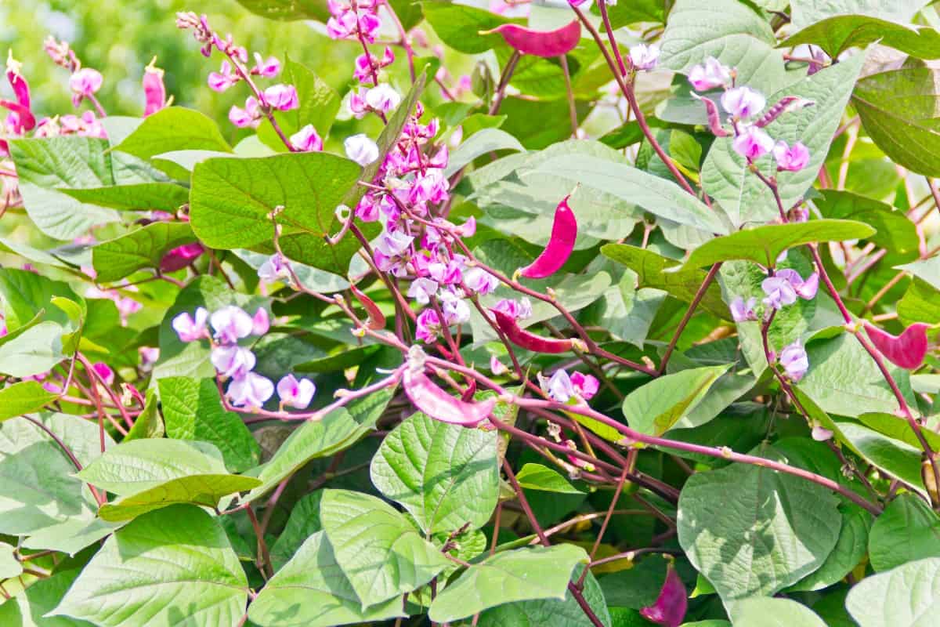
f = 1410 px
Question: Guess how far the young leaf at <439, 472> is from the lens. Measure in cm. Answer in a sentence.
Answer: Seen from the camera, the young leaf at <439, 472> lies at a depth of 113 centimetres.

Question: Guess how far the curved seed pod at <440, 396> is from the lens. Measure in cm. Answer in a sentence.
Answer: Seen from the camera, the curved seed pod at <440, 396> lies at a depth of 97 centimetres.

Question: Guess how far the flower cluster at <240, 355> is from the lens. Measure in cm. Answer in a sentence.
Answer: Seen from the camera, the flower cluster at <240, 355> lies at a depth of 101 centimetres.

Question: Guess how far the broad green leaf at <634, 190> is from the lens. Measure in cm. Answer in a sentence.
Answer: Seen from the camera, the broad green leaf at <634, 190> lies at a depth of 103 centimetres.

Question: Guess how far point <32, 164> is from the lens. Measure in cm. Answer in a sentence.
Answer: Seen from the camera, point <32, 164> lies at a depth of 143 centimetres.

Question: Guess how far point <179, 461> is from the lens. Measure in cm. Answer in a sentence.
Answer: Seen from the camera, point <179, 461> lies at a depth of 113 centimetres.

